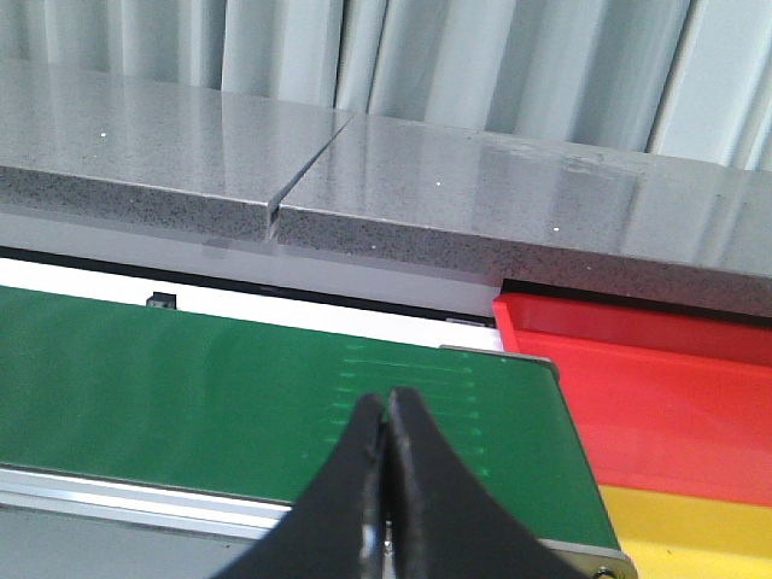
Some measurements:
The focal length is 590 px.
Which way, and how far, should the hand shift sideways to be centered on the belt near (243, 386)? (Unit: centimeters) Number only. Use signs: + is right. -8.0
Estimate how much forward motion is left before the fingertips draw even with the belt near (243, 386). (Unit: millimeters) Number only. 184
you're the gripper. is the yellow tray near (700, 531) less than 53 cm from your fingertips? yes
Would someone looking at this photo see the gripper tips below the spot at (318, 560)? no
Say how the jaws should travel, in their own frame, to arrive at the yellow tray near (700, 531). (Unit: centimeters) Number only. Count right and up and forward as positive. 17.9, -18.9, 17.6
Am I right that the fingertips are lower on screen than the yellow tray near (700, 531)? no
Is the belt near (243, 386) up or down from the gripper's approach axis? down
